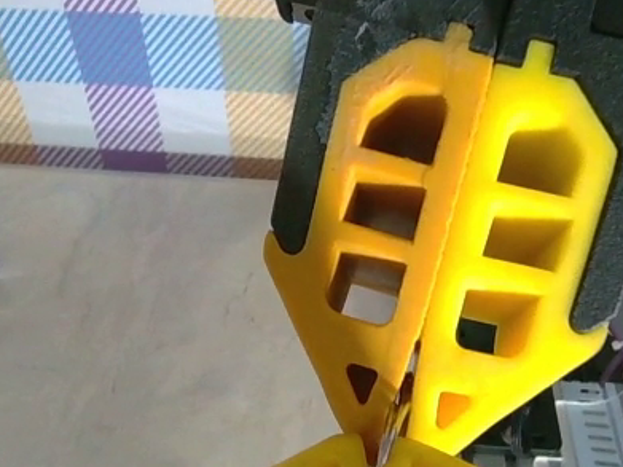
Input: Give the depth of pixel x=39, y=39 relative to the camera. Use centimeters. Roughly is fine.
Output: Depth: 77 centimeters.
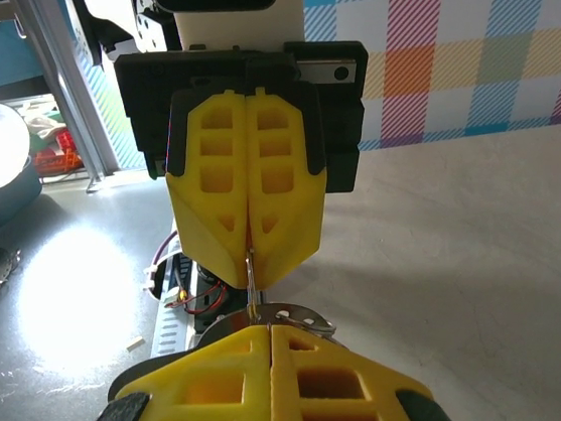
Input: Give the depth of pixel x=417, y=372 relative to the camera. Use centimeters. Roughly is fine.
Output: Depth: 40 centimeters.
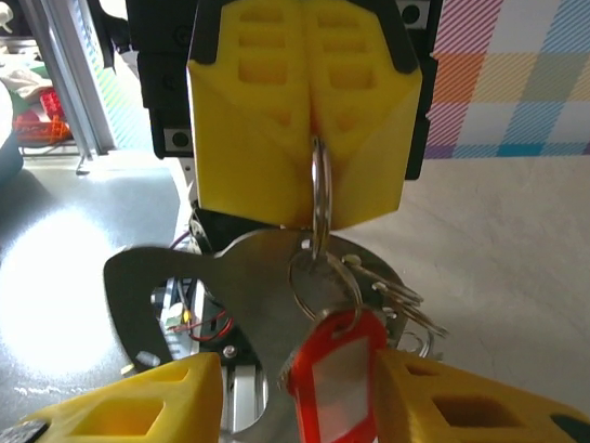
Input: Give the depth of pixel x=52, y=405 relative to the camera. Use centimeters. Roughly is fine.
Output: Depth: 42 centimeters.
